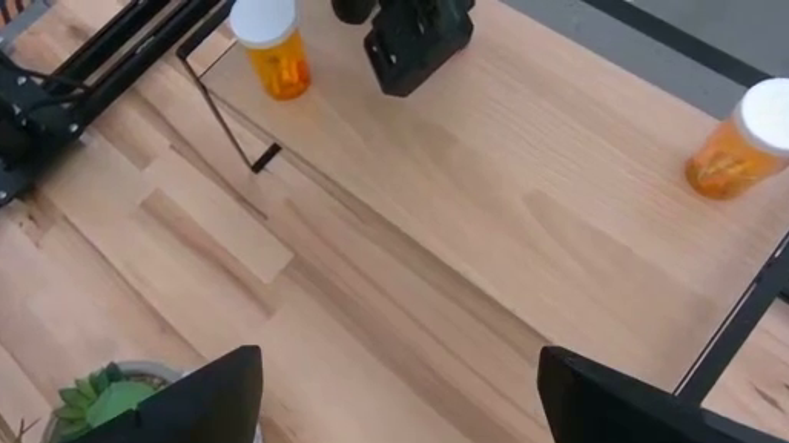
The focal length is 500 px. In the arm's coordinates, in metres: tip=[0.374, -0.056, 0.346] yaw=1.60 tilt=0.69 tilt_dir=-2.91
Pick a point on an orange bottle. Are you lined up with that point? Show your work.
Orange bottle: at (780, 124)
Where the gripper would land if lowered straight down: (436, 424)
Gap right in the picture ≈ 0.192 m
Gap up in the picture ≈ 0.144 m
Picture right, in the arm's axes = (cos(yaw), sin(yaw)) = (cos(1.60), sin(1.60)) = (-0.029, 1.000)
Picture up, in the arm's axes = (-sin(yaw), cos(yaw)) = (-1.000, -0.029)
Move = gap right × picture right + gap up × picture up = 0.192 × (-0.029, 1.000) + 0.144 × (-1.000, -0.029) = (-0.150, 0.188) m
Goal = tip + move = (0.374, -0.056) + (-0.150, 0.188) = (0.224, 0.132) m
Length of the move = √((-0.150)² + 0.188²) = 0.241 m
Lined up (within 0.02 m)? 0.241 ≥ 0.02, so no
